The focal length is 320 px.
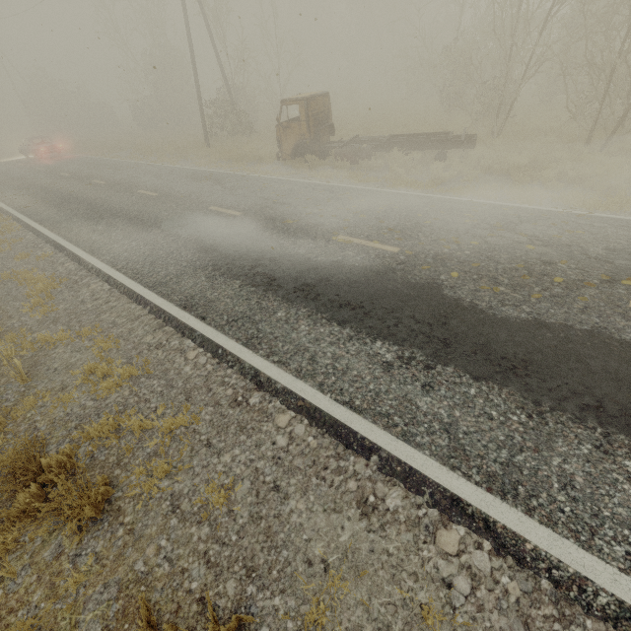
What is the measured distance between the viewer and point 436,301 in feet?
16.0

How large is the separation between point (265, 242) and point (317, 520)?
5.83 m

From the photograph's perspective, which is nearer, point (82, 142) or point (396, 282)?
point (396, 282)

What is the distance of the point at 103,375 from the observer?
4773 mm

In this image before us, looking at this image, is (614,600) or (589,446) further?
(589,446)

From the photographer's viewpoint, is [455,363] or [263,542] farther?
[455,363]

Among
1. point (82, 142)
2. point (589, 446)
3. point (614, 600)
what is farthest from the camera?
point (82, 142)

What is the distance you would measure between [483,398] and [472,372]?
0.38 meters

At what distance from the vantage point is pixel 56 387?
4703 mm

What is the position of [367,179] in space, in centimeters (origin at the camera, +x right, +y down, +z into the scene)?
(179, -470, 1093)

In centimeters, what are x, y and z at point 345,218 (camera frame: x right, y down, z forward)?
(76, -245, 795)

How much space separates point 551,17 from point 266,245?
13.0 meters

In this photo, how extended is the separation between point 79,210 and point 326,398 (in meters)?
12.7

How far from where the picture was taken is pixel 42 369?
16.7 feet

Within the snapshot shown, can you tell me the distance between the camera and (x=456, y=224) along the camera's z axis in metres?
7.00

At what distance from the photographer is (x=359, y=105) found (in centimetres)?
2950

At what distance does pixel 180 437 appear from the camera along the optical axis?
12.1 feet

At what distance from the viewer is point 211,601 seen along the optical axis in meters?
2.41

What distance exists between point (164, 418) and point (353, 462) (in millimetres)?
2406

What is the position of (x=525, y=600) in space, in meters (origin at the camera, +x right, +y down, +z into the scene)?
(1.56, 2.11, 2.33)

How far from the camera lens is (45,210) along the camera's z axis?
1222 centimetres

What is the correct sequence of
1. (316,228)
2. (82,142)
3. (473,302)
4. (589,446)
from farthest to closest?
(82,142) > (316,228) > (473,302) > (589,446)
